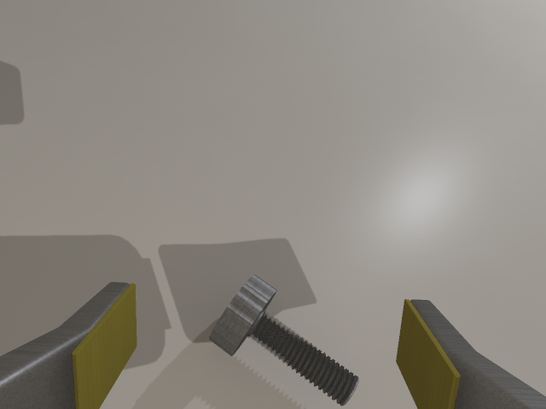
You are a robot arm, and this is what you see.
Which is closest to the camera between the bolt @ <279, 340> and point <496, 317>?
bolt @ <279, 340>
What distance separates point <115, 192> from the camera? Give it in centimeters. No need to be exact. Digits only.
19
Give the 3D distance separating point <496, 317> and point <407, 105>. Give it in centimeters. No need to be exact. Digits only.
14
